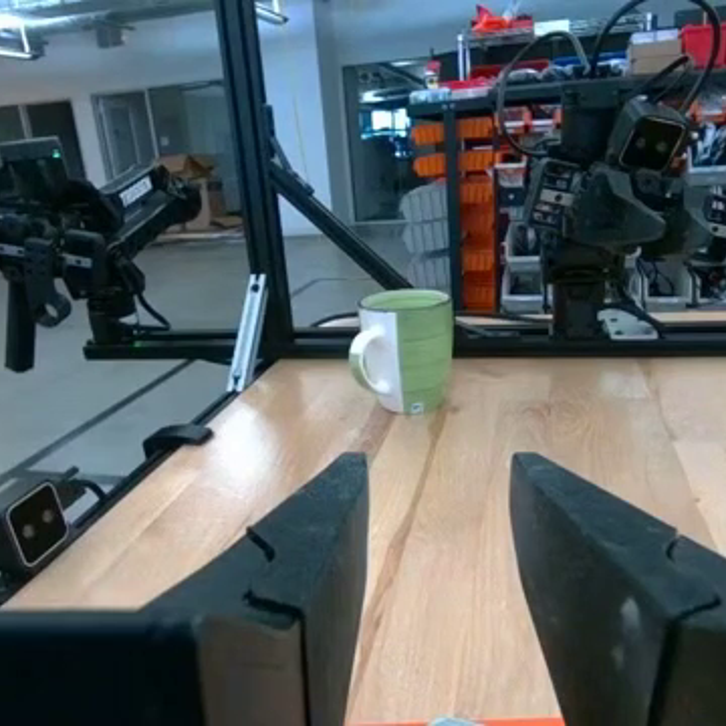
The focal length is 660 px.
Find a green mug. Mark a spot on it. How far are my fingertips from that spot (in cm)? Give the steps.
Where the fingertips would meet: pixel (438, 479), depth ≈ 10.9 cm
Green mug: pixel (400, 353), depth ≈ 57.9 cm
Ahead = object depth - fingertip depth = 57.9 - 10.9 = 47.0 cm
Right of the fingertips ≈ 1.2 cm
Down from the fingertips ≈ -3.1 cm
Straight-line distance = sqrt(ahead^2 + right^2 + down^2) = sqrt(47.0^2 + 1.2^2 + (-3.1)^2) = 47.1 cm
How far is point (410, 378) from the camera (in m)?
0.593
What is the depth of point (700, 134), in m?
2.000
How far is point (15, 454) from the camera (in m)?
2.619
